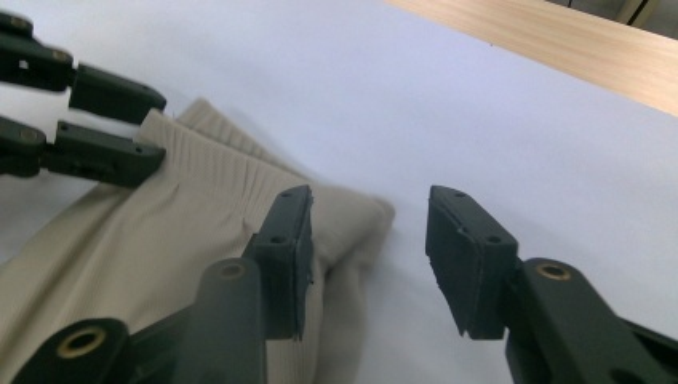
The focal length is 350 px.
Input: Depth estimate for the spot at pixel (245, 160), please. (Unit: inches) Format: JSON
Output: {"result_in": 6.5}
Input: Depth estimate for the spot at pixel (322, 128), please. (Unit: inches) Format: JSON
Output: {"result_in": 7.3}
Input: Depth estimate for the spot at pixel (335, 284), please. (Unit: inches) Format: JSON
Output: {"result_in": 5.0}
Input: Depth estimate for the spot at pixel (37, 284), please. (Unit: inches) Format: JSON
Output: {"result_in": 5.3}
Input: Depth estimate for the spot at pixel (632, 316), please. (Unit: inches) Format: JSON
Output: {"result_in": 5.0}
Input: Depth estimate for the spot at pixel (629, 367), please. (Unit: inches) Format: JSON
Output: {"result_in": 1.8}
